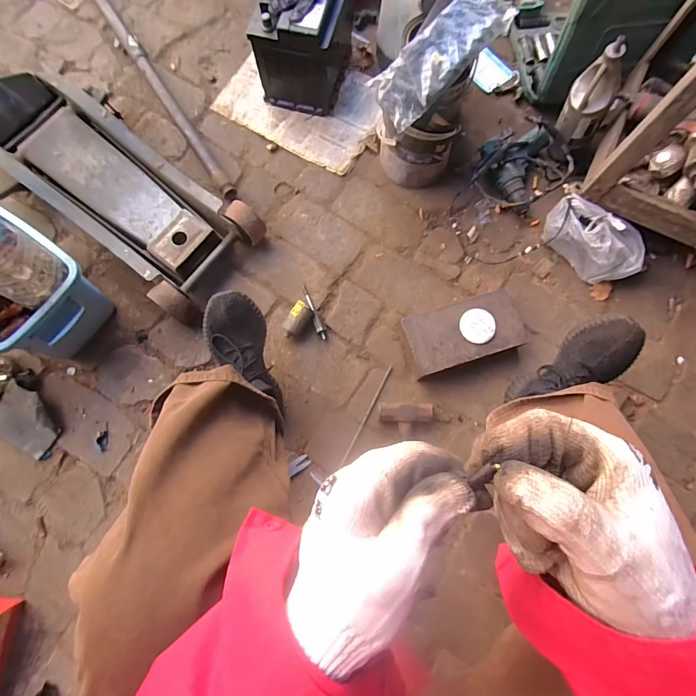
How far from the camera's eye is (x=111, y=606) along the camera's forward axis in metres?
0.245

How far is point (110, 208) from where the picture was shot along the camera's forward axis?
0.767 metres

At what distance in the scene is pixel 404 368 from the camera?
2.545 feet

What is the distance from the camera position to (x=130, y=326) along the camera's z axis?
79.5 centimetres

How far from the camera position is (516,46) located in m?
0.896

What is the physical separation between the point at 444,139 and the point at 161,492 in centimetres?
74.3

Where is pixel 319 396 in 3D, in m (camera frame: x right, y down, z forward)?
(-0.058, 0.099, 0.764)

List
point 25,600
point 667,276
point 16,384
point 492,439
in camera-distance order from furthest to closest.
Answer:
point 667,276, point 16,384, point 25,600, point 492,439

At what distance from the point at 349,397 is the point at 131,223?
1.850 feet

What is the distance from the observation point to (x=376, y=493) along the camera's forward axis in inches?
7.72

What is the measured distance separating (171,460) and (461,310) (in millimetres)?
571

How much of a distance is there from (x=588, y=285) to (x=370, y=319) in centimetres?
46.8

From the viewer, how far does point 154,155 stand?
782 mm

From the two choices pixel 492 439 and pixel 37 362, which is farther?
pixel 37 362

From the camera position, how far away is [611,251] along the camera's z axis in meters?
0.737

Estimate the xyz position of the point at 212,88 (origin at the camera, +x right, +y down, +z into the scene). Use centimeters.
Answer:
(-33.2, -63.4, 92.7)

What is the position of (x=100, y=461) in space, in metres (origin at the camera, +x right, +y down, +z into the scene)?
(-0.473, 0.216, 0.724)

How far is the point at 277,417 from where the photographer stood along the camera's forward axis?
1.930ft

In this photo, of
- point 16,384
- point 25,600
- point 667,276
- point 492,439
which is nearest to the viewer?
point 492,439

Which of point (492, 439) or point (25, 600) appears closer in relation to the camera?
point (492, 439)

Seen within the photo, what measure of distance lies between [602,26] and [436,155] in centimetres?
37.7

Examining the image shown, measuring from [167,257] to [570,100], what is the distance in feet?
2.782

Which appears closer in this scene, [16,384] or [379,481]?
[379,481]
